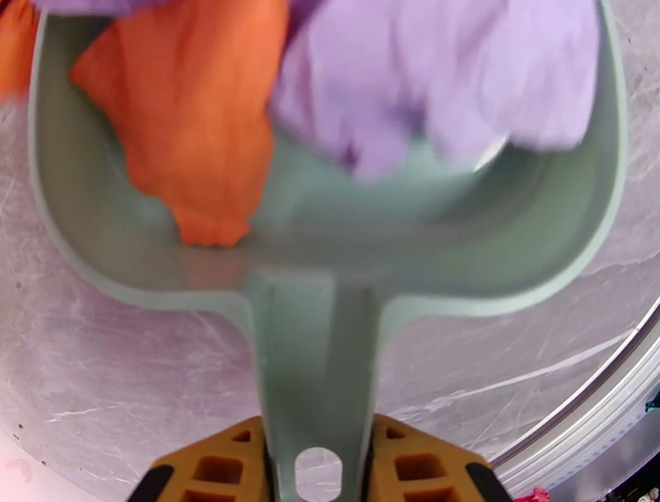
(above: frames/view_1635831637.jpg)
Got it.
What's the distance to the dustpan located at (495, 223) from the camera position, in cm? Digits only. 8.6
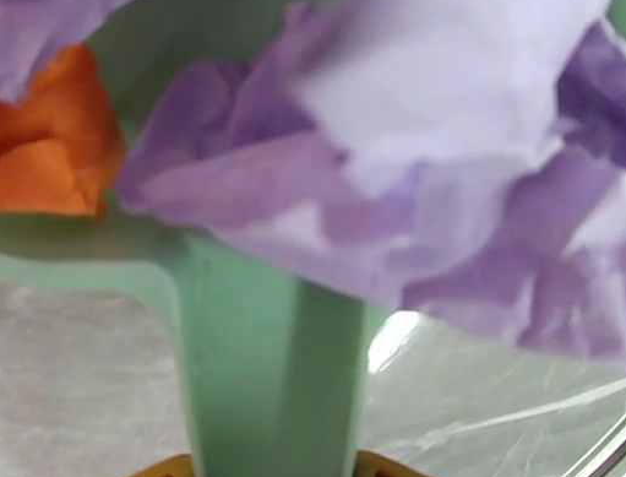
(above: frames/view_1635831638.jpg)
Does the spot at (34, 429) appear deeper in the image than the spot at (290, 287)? Yes.
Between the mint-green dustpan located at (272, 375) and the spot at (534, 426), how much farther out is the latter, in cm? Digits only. 12.1
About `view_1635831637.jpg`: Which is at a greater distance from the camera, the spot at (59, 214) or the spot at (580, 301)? spot at (580, 301)
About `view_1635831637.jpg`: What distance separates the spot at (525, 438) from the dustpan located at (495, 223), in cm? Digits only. 16.0
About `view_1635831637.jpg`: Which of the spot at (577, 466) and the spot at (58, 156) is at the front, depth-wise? spot at (58, 156)
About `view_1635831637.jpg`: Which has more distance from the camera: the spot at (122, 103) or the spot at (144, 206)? spot at (144, 206)
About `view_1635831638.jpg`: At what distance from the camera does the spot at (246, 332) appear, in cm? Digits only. 6.8
